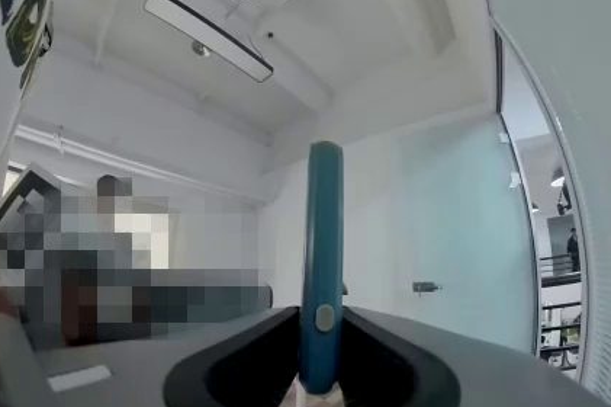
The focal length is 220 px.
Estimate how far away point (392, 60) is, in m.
2.362
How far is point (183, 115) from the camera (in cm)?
242.9
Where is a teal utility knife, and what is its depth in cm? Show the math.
Location: (322, 269)
Endpoints: (303, 276), (342, 278)
Apparent span = sqrt((342 - 303)^2 + (278 - 276)^2) = 39 px
Actual span ≈ 1.6 cm
Distance = focal length * actual span / apparent span = 220 * 1.6 / 39 = 9.0 cm
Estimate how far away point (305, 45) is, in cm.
217.6
